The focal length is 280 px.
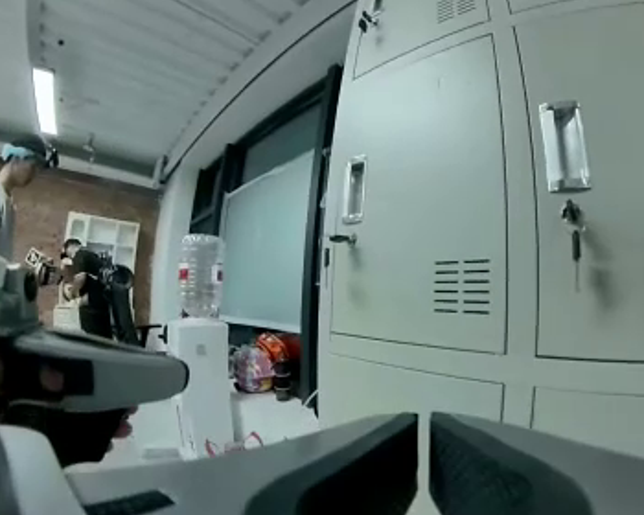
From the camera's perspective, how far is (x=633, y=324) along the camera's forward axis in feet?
0.43

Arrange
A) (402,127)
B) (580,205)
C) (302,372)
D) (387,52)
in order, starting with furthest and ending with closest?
(302,372)
(387,52)
(402,127)
(580,205)

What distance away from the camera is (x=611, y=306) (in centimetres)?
14.8

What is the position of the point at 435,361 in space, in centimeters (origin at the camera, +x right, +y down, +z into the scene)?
(12.2, 11.9, 27.9)

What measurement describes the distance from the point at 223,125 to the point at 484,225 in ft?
10.12

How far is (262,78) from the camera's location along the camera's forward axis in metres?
2.08

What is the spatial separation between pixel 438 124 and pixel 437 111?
0.02 m

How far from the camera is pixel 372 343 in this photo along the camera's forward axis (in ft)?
1.16

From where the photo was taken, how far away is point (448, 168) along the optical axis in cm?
30.1

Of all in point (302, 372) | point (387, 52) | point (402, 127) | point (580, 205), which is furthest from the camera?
point (302, 372)

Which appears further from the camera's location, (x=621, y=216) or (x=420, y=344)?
(x=420, y=344)

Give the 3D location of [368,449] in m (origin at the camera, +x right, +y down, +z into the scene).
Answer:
(0.010, 0.055, 0.069)

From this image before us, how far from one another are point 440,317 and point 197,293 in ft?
5.17

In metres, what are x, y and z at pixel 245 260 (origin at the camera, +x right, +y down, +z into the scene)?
(-0.664, 0.021, 2.511)

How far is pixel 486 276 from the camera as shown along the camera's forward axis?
247mm

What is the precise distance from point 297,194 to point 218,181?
1.47m

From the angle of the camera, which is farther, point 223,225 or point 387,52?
point 223,225

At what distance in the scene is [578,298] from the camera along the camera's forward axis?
173mm

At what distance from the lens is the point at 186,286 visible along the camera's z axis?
61.87 inches

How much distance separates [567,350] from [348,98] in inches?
20.20

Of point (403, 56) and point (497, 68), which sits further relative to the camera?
point (403, 56)

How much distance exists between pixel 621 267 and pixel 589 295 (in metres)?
0.04

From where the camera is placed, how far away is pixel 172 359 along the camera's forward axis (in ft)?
0.59
